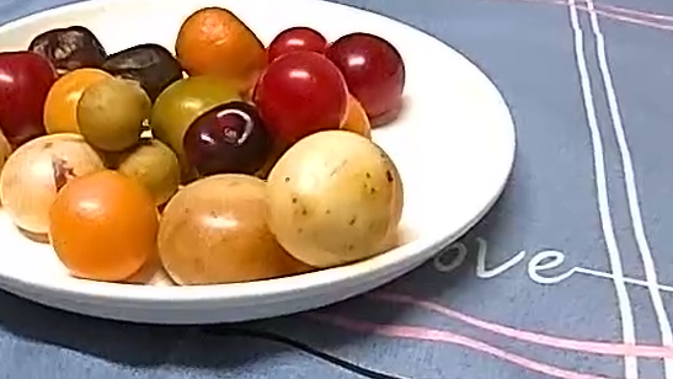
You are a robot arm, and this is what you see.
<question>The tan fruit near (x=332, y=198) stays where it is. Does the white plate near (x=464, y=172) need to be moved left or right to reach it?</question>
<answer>left</answer>
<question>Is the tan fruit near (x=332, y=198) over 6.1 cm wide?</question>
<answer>no</answer>
